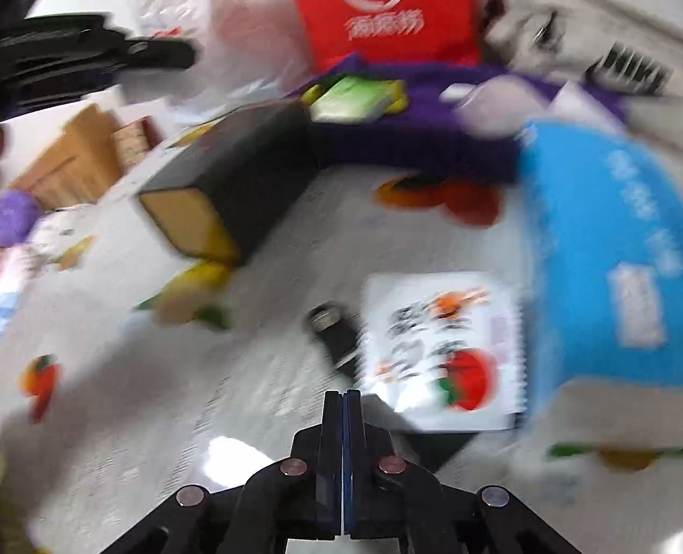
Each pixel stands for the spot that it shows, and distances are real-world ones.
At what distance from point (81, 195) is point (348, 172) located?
1.25 metres

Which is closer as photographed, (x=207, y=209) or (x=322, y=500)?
(x=322, y=500)

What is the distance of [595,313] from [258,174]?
0.592 ft

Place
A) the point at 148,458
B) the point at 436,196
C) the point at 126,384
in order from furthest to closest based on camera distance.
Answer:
the point at 436,196, the point at 126,384, the point at 148,458

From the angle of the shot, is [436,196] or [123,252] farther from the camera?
[123,252]

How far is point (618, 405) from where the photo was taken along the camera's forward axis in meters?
0.06

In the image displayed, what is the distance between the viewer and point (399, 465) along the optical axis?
0.233 ft

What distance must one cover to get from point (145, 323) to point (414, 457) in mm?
178

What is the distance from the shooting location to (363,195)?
0.22 meters

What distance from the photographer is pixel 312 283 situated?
0.575 ft

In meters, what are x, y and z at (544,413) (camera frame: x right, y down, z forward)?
(0.061, 0.039, 0.078)

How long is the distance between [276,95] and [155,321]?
0.37 m

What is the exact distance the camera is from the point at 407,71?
13.48 inches

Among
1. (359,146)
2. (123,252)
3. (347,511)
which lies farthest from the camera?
(123,252)

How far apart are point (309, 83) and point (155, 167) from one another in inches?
9.39

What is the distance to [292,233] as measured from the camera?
8.23 inches

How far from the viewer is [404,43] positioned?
34.1cm

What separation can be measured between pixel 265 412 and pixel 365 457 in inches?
2.58

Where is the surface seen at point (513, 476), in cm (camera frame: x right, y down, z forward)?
(6.2, 6.9, 9.0)

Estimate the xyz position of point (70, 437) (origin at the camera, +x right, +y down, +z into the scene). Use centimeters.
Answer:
(-17.5, 9.5, 13.7)

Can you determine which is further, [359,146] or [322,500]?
[359,146]

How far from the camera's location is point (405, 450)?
0.348 ft

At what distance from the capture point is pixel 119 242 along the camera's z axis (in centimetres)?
27.4
